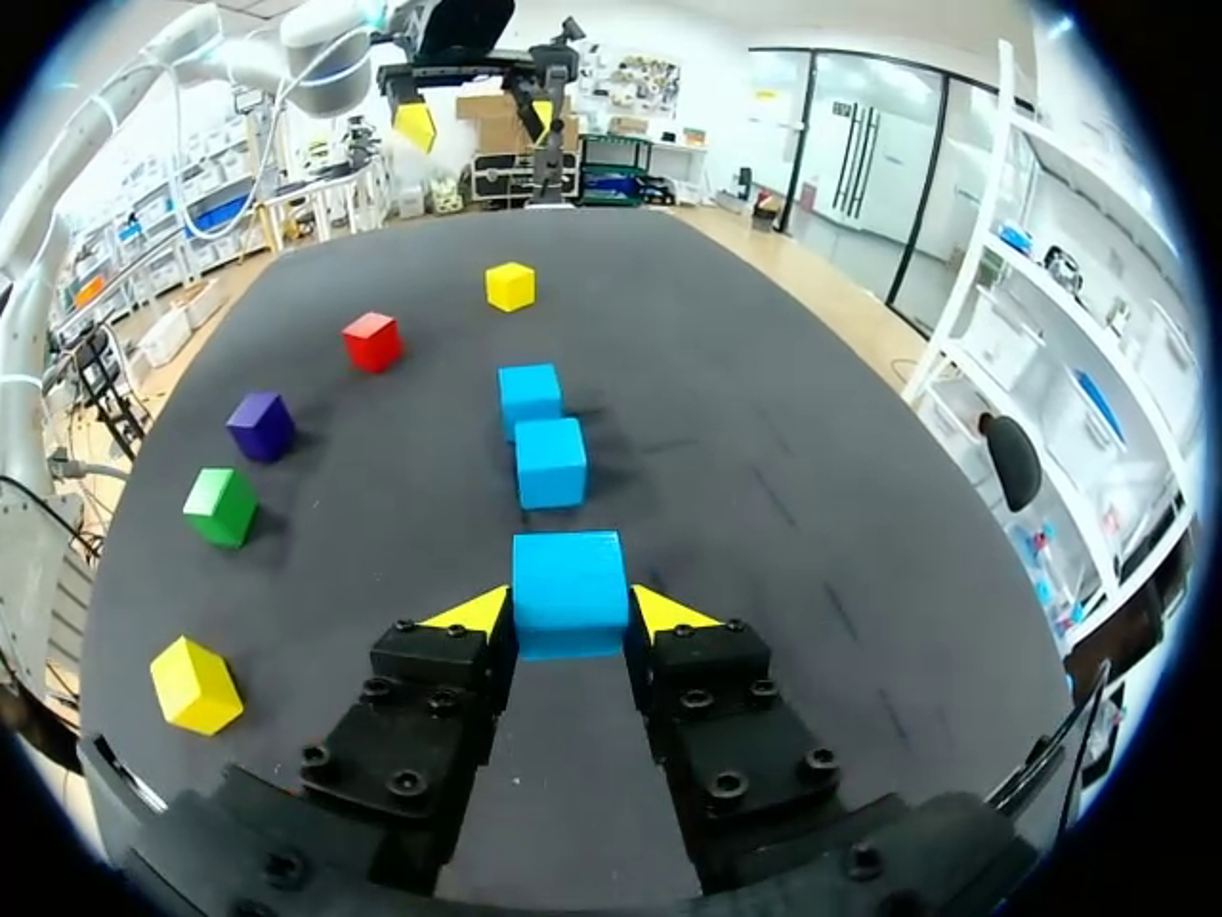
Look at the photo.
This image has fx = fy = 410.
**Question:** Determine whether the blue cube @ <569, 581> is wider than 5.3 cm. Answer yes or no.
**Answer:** No.

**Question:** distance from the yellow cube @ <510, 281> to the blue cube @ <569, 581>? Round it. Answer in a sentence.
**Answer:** Going straight from the yellow cube @ <510, 281> to the blue cube @ <569, 581> covers 27 cm.

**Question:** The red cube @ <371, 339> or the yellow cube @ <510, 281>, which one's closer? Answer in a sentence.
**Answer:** Of the red cube @ <371, 339> and the yellow cube @ <510, 281>, the one nearer the lens is the red cube.

